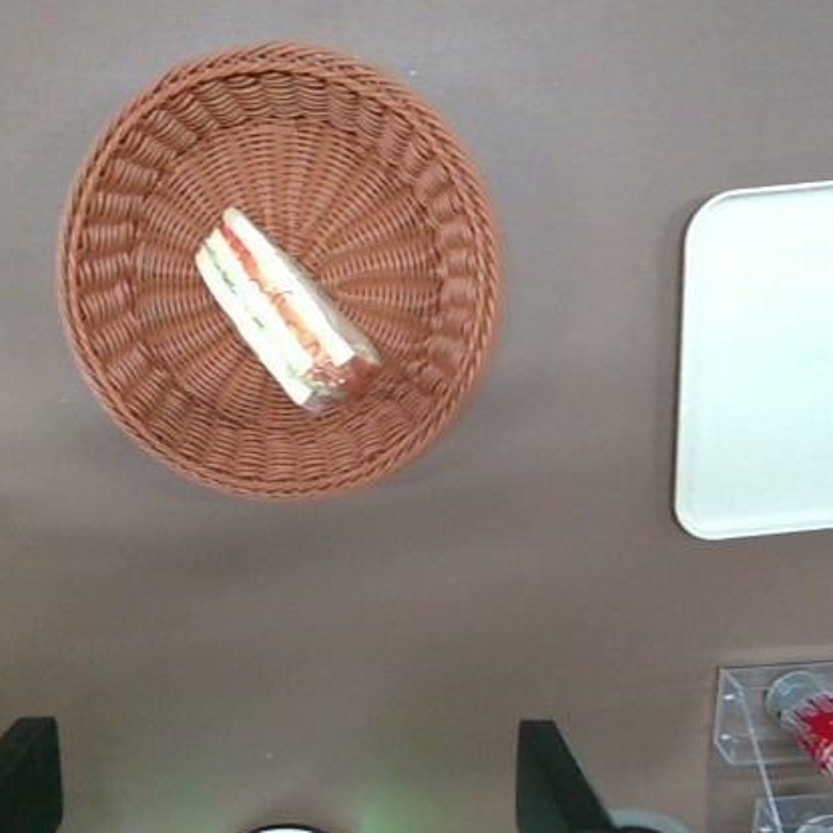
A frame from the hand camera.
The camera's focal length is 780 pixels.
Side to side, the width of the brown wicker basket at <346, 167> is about 285 mm.
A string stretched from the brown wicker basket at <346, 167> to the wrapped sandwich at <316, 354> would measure 153 mm.
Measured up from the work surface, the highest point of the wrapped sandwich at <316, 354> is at 127 mm.
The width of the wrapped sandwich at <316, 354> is 55 mm.
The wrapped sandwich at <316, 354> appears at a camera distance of 460 mm.
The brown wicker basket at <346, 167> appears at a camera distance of 526 mm.
